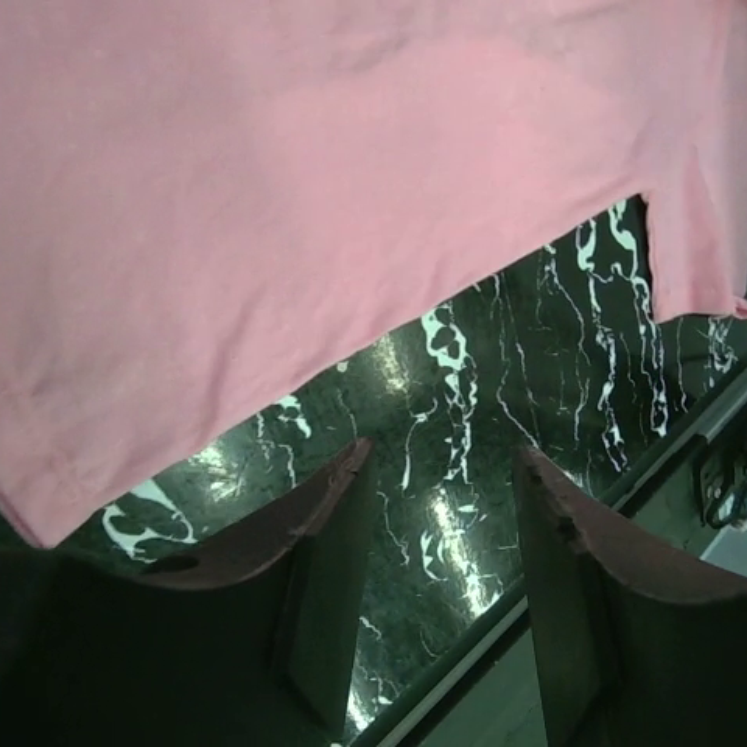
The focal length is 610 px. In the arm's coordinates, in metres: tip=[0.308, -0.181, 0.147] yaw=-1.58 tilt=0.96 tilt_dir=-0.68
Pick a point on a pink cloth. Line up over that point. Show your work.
Pink cloth: at (212, 193)
Where the gripper would land: (229, 383)
Offset right in the picture ≈ -0.005 m
Offset up in the picture ≈ 0.074 m
Picture right, in the arm's axes = (cos(yaw), sin(yaw)) = (cos(-1.58), sin(-1.58)) = (-0.009, -1.000)
Picture up, in the arm's axes = (-sin(yaw), cos(yaw)) = (1.000, -0.009)
Move = offset right * picture right + offset up * picture up = -0.005 * (-0.009, -1.000) + 0.074 * (1.000, -0.009) = (0.074, 0.004) m
Target = tip + move = (0.308, -0.181) + (0.074, 0.004) = (0.382, -0.177) m
Length of the move = sqrt(0.074^2 + 0.004^2) = 0.074 m
Lined up before moving (within 0.02 m)? 0.074 >= 0.02, so no
